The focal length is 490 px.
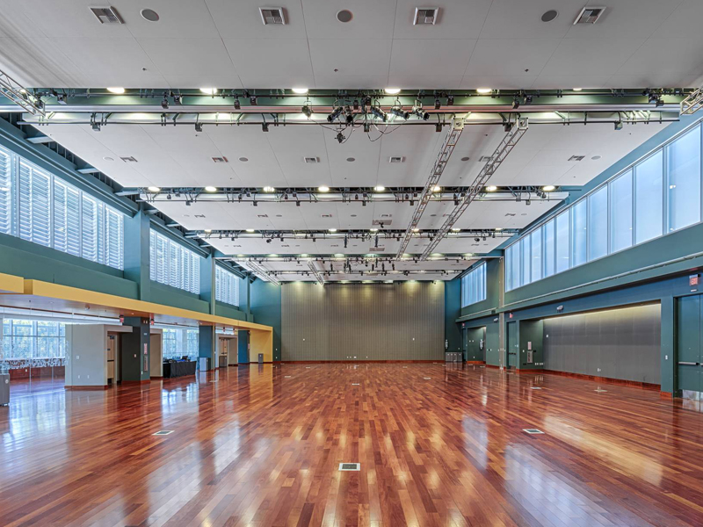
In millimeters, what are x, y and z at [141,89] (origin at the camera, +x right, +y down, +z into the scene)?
(-4029, -3339, 9398)

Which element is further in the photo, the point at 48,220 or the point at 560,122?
the point at 48,220

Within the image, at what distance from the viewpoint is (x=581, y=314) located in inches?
789

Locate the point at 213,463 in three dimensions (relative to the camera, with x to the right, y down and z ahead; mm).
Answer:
(-1694, 2462, 6047)

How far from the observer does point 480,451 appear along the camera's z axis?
6641 millimetres

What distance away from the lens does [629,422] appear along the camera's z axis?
29.5 ft

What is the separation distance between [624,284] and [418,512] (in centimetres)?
1287

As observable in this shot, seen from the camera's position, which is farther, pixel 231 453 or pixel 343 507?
pixel 231 453

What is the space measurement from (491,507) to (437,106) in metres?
7.06

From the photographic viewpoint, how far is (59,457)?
648 cm

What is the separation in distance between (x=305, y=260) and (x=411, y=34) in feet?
71.4

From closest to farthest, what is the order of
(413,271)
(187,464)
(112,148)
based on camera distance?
(187,464) → (112,148) → (413,271)

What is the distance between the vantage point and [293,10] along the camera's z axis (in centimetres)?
650

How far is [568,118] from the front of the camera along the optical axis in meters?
9.91

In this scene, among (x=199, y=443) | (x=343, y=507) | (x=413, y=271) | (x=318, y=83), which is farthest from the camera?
(x=413, y=271)

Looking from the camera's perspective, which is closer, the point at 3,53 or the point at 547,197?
the point at 3,53

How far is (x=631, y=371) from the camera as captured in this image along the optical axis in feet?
54.4

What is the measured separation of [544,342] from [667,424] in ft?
53.3

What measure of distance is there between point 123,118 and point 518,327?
20.9 meters

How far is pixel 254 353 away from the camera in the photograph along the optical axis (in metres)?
37.9

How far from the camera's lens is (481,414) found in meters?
10.1

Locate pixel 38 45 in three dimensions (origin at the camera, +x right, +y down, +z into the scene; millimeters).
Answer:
(-4646, -3239, 7281)

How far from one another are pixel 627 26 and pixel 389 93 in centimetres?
401
